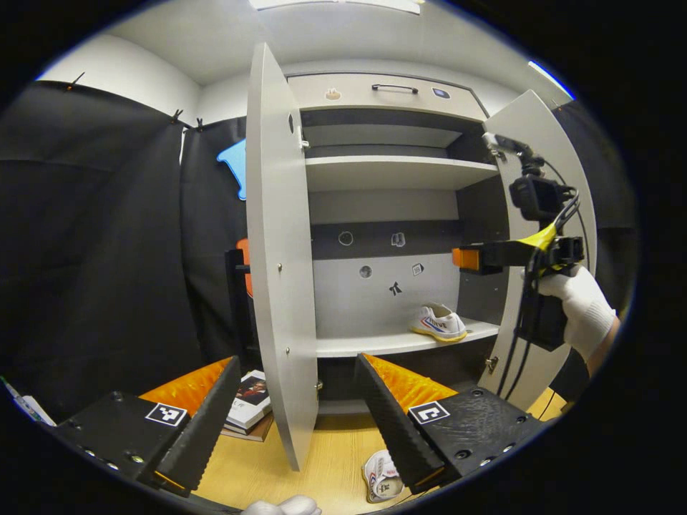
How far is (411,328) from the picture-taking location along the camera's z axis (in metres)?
0.532

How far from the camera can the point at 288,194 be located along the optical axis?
244 millimetres

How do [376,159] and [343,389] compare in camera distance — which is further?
[343,389]

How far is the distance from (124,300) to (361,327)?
2.537ft

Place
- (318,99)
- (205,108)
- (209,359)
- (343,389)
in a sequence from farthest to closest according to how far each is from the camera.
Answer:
(205,108), (209,359), (343,389), (318,99)

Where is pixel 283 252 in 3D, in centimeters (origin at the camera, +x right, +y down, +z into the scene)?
(-5.6, -0.5, 20.9)

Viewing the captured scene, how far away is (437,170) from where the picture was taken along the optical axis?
0.464m

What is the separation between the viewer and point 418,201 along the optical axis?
2.167 feet

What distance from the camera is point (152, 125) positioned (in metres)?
0.512

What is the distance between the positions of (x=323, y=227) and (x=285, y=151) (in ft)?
1.300

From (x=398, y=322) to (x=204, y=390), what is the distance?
0.649 m

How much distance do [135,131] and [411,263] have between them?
1.123 m

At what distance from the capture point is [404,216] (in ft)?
2.154

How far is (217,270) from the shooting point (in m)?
0.783

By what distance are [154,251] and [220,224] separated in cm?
28.7

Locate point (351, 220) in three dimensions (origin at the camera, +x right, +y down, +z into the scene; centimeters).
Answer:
(2.5, -11.8, 64.1)

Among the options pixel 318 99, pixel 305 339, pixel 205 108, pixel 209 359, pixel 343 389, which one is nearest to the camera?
pixel 305 339

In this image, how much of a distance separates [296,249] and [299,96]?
0.404 m

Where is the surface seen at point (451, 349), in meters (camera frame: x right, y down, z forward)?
(0.378, 0.339, 0.649)

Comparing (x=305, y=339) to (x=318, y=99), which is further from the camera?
(x=318, y=99)

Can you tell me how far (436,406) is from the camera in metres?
0.072

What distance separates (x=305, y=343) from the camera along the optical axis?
0.285 m

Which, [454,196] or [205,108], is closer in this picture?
[454,196]
